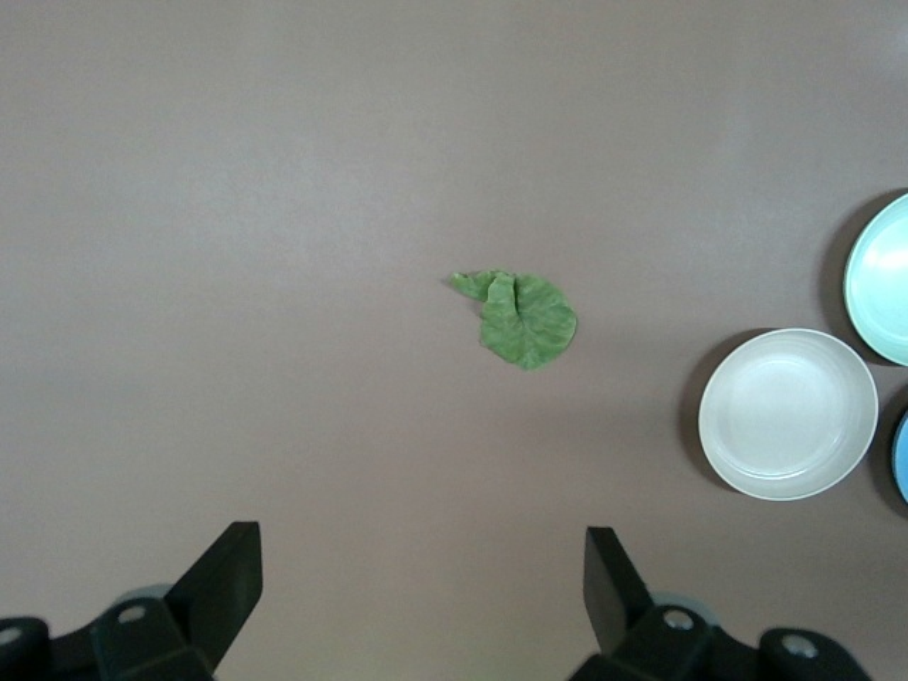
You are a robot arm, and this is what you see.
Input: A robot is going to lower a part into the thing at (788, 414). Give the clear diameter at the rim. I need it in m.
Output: About 0.184 meters
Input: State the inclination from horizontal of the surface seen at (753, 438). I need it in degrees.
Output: About 1 deg
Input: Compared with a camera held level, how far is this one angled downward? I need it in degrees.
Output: About 83 deg
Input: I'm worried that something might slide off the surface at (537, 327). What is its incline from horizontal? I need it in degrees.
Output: About 4 deg
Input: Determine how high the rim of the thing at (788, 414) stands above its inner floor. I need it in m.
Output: About 0.015 meters
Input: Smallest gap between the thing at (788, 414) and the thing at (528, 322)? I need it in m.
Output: About 0.160 meters
